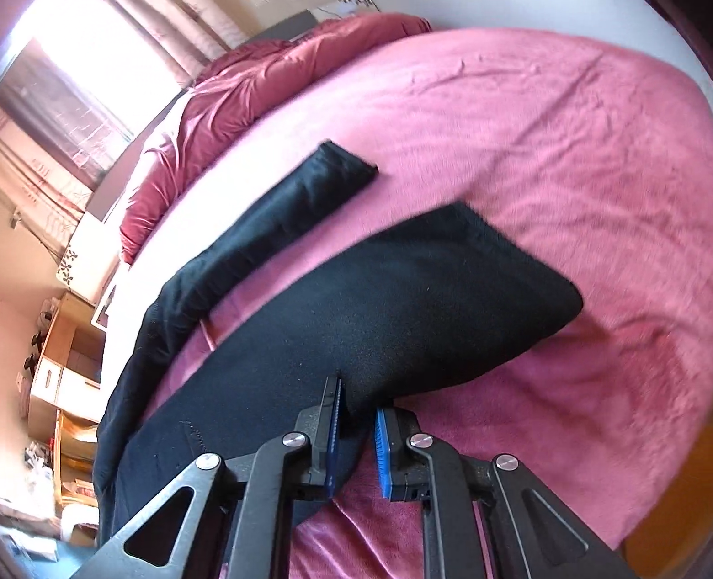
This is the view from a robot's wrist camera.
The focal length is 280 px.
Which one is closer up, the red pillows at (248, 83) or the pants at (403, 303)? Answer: pants
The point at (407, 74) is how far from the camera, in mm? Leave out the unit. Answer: 473
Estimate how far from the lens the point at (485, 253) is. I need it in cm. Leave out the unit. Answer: 15.3
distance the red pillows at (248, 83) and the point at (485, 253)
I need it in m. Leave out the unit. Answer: 1.092
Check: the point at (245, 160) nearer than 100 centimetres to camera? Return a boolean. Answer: True
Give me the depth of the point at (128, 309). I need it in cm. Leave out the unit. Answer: 58.5
